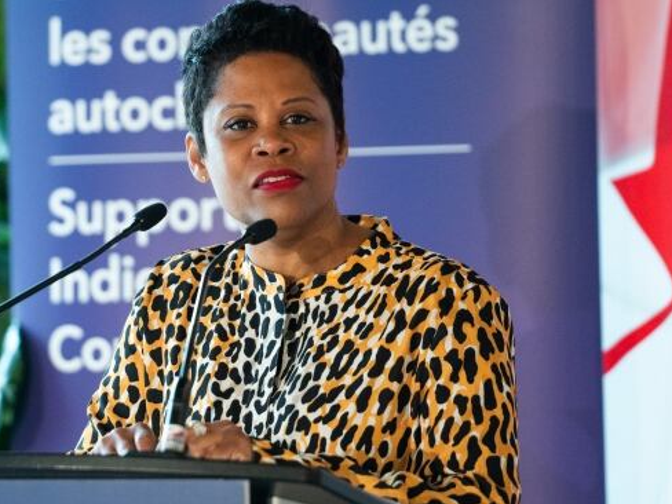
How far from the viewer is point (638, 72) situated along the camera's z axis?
6.31m

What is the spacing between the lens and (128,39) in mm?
7286

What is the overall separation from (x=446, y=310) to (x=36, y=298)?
3.28 meters

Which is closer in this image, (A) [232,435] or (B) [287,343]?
(A) [232,435]

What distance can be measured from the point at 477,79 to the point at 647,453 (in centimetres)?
122

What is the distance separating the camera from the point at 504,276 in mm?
6805

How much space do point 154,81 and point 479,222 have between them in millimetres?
997

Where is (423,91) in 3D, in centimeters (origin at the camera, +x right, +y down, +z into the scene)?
(22, -40, 695)

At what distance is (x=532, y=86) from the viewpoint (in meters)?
6.82

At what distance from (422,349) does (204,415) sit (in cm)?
47

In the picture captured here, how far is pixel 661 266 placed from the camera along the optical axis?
602cm

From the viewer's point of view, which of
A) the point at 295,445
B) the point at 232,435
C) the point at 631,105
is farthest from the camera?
the point at 631,105

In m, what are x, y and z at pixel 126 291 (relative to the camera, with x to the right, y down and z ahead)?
(-0.55, 0.10, 7.28)

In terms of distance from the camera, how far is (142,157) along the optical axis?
727 cm

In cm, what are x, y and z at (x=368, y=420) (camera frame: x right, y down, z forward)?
(5, 25, 419)

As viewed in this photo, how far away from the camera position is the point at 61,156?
7337 millimetres

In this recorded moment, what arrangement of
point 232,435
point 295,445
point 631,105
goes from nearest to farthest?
point 232,435 < point 295,445 < point 631,105

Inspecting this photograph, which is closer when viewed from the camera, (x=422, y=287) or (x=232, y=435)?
(x=232, y=435)

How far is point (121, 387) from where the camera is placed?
469 centimetres

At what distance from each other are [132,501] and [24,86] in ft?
14.7

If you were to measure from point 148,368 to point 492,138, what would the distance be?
91.4 inches

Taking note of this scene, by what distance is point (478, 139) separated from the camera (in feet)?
22.5

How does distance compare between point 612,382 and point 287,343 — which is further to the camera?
point 612,382
